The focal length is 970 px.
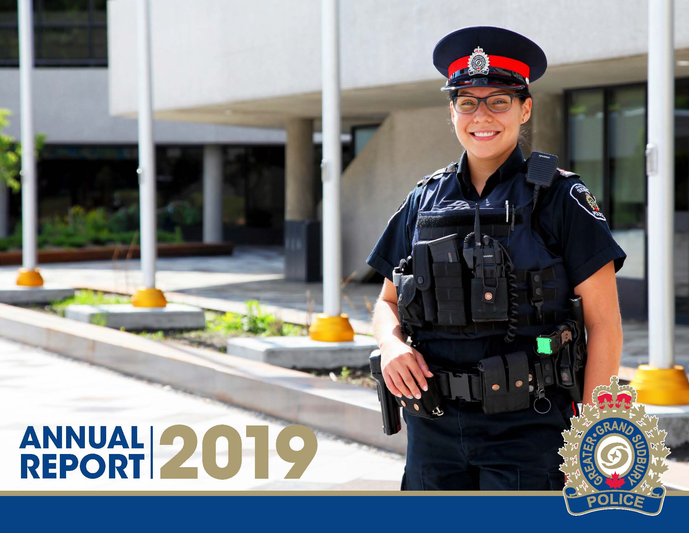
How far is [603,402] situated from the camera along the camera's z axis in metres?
2.35

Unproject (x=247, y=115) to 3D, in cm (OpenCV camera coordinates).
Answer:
(-158, -244, 1566)

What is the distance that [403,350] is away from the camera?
2.65m

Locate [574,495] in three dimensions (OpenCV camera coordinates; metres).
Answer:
(0.58, 0.57, 2.42)

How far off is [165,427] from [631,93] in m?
7.01

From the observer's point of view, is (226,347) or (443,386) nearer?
(443,386)

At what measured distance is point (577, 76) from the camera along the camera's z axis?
33.3ft

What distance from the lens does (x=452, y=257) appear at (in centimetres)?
259

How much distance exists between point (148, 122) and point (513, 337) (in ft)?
26.6

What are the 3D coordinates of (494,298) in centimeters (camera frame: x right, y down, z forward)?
(39, 8, 251)

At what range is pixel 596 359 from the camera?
8.45 feet

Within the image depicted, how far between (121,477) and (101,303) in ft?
21.2

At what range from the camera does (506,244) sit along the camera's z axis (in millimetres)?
2564

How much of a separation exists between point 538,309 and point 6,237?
895 inches

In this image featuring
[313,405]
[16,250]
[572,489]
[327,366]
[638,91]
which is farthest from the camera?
[16,250]

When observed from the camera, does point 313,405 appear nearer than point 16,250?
Yes

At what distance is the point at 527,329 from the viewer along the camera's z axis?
8.51 ft

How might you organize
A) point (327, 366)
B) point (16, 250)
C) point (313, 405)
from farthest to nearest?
point (16, 250) → point (327, 366) → point (313, 405)

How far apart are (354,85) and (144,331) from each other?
3756 millimetres

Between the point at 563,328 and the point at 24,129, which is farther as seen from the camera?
the point at 24,129

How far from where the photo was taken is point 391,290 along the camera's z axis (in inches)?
113

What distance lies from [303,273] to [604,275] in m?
13.1

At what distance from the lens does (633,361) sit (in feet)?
27.2
